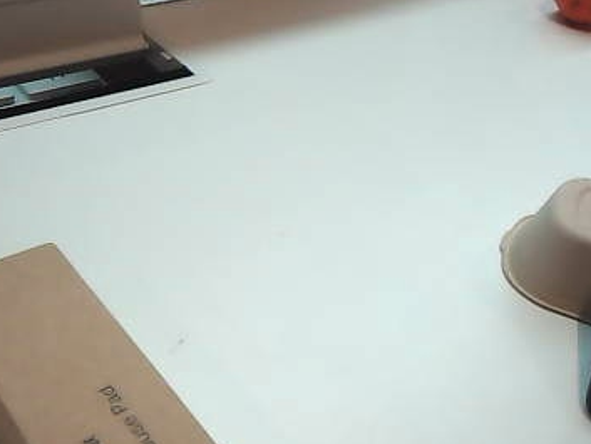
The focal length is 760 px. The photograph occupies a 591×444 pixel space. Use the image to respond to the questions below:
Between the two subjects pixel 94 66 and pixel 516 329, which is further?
pixel 94 66

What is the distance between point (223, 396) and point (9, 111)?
0.338 m

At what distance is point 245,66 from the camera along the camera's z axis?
29.21 inches

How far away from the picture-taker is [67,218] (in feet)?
1.720

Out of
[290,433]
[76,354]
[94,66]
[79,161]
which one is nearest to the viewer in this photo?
[76,354]

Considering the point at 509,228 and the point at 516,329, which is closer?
the point at 516,329

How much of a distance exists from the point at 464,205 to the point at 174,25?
14.41 inches

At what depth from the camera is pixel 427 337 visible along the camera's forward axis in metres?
0.481

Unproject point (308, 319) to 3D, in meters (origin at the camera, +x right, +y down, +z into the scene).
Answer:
(0.009, 0.062, 0.480)

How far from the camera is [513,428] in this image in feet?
1.418

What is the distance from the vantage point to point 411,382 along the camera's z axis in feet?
1.472

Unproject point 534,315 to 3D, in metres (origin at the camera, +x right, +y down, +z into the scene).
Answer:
(0.159, 0.063, 0.512)

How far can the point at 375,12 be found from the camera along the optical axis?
886 millimetres

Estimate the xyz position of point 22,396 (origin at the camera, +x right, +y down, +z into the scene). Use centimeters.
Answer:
(-11.8, 7.5, 32.0)

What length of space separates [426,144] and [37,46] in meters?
0.362

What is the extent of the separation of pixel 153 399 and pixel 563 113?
1.839 feet

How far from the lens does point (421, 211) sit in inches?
23.19

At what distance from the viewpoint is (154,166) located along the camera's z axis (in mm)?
589

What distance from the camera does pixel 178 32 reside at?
77.9 centimetres

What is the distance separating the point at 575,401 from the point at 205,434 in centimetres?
24.8

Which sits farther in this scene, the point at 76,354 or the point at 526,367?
the point at 526,367

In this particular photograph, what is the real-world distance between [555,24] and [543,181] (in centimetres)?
35.5

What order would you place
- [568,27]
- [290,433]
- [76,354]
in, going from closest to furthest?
[76,354] → [290,433] → [568,27]
